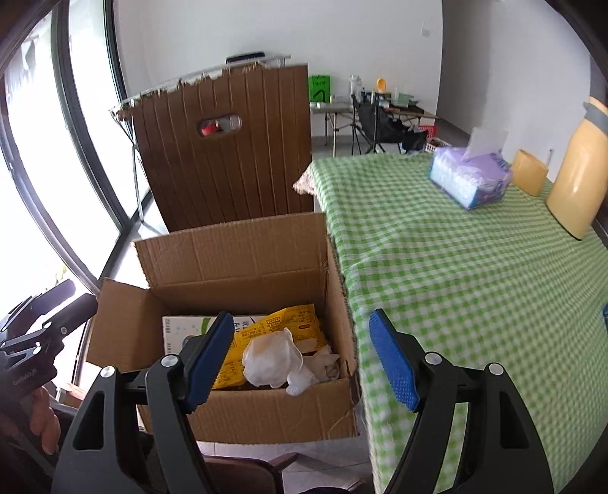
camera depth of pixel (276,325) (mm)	303
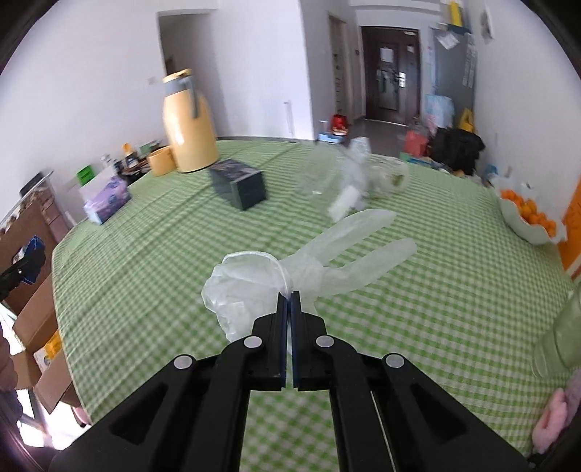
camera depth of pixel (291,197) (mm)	408
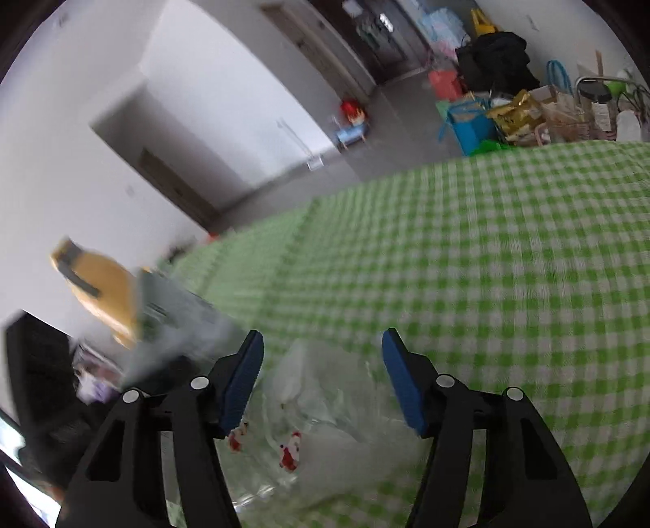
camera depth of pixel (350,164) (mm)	2062
